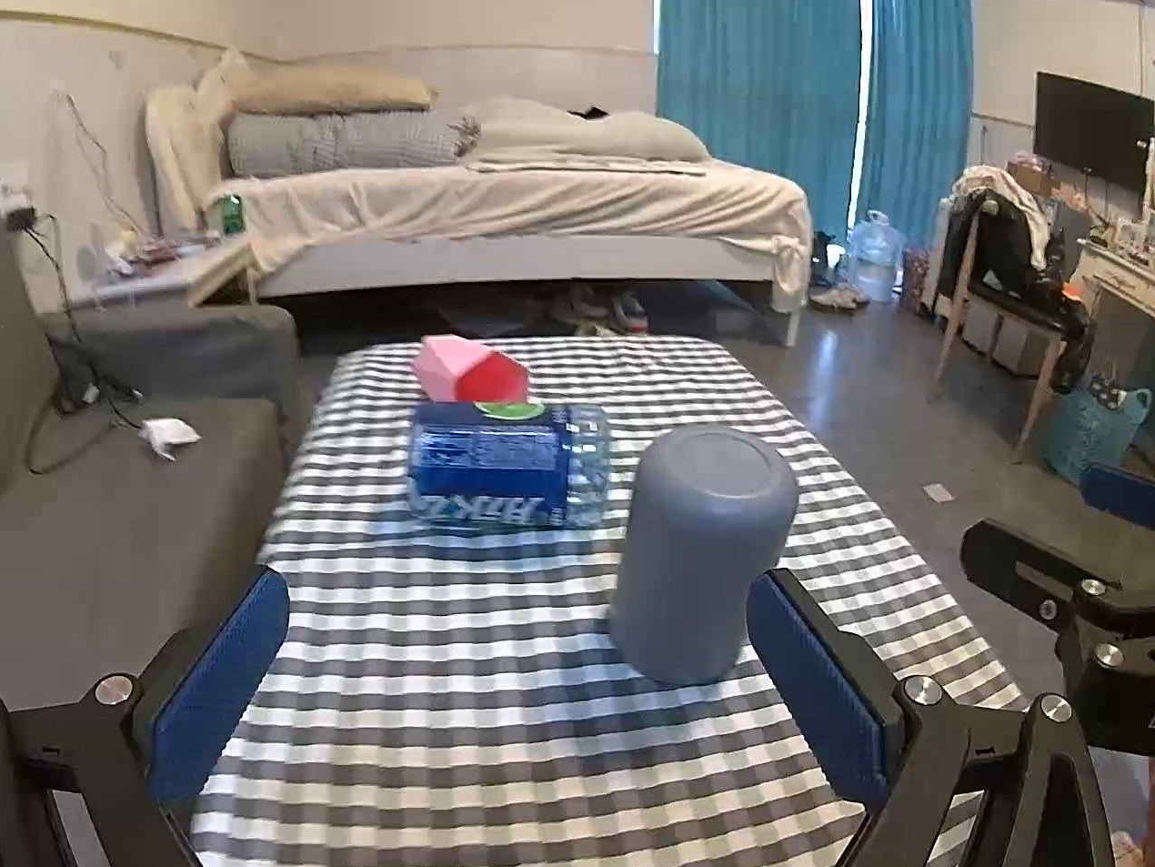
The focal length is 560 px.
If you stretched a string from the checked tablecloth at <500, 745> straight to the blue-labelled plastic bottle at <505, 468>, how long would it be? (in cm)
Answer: 14 centimetres
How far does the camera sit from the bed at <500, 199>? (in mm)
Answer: 1588 millimetres
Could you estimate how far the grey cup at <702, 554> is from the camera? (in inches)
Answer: 8 inches
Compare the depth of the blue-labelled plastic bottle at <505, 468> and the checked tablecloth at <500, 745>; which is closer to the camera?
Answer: the checked tablecloth
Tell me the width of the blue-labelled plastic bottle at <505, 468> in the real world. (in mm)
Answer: 71 millimetres
